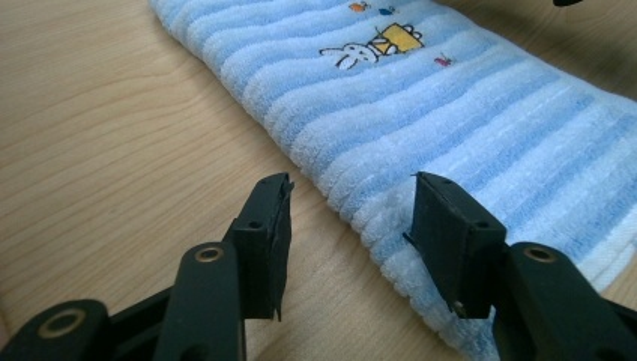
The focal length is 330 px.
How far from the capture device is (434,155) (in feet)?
0.428

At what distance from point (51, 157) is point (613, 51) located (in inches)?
12.43

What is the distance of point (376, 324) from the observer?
0.358 ft

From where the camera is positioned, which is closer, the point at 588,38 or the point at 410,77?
the point at 410,77

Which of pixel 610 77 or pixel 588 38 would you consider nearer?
pixel 610 77

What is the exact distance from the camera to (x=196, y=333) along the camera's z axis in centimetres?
4.9

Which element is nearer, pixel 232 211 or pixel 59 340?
pixel 59 340

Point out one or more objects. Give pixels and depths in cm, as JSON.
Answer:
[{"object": "towel", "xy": [451, 113], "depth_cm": 14.3}]

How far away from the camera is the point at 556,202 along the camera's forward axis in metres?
0.123

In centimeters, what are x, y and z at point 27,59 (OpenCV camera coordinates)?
(-15.5, -6.4, 17.2)

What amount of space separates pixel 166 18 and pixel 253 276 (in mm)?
166

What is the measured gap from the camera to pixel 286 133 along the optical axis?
0.432 feet

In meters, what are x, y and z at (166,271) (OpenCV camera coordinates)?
(-0.054, 0.032, 0.115)

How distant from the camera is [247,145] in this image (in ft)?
0.486

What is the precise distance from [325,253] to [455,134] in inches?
2.91

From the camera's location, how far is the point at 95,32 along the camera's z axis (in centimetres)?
18.8

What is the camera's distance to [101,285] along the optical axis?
0.112 m

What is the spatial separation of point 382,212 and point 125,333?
0.082 meters
